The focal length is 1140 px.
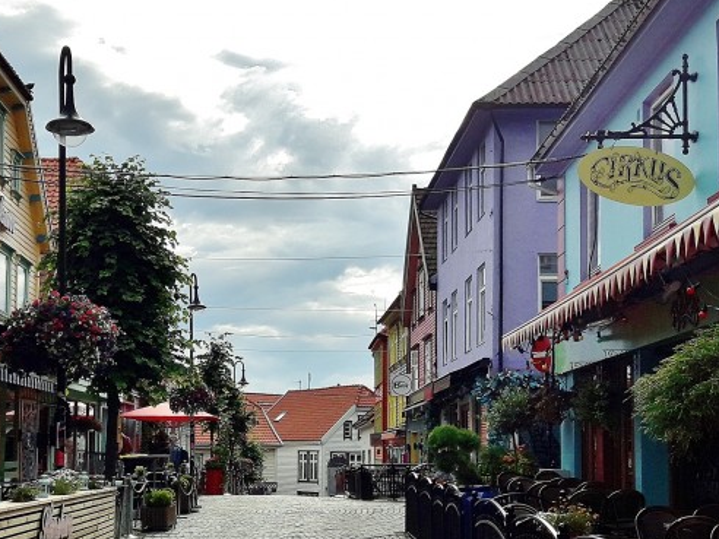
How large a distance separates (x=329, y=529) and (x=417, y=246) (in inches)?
879

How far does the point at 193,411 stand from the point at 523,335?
18.3 meters

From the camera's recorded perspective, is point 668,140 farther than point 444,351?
No

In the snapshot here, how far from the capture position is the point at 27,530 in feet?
31.7

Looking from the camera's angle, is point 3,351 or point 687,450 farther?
point 3,351

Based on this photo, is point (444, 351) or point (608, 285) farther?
point (444, 351)

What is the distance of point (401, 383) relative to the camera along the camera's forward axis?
134 ft

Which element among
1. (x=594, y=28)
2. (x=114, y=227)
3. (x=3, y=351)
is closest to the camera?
(x=3, y=351)

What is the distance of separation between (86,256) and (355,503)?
40.1 ft

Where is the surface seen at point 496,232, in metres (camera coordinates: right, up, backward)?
(3.04, 0.80, -25.82)

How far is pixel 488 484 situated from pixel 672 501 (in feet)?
12.5

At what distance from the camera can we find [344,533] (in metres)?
19.0

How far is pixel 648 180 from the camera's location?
36.5 ft

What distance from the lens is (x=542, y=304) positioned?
2521 cm

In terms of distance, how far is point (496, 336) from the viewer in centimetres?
2530

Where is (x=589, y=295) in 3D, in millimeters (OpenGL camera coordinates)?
(2375, -283, -11977)

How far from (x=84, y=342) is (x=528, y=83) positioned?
1419 centimetres

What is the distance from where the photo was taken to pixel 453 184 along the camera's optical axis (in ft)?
106

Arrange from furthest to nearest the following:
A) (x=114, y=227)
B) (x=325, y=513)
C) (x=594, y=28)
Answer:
1. (x=594, y=28)
2. (x=325, y=513)
3. (x=114, y=227)

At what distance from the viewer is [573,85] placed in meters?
26.7

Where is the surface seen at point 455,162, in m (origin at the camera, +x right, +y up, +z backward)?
(2.51, 2.80, -30.57)

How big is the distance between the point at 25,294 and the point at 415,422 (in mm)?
20004

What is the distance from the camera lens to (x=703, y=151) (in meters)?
12.2
